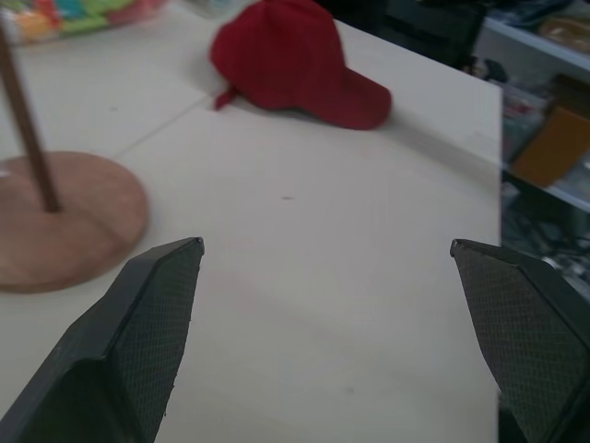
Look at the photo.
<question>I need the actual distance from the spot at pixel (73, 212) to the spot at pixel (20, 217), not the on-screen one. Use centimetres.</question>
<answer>3.4</answer>
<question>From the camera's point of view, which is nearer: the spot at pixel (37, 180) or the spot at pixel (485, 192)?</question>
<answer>spot at pixel (37, 180)</answer>
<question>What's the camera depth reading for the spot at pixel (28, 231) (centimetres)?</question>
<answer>26.3</answer>
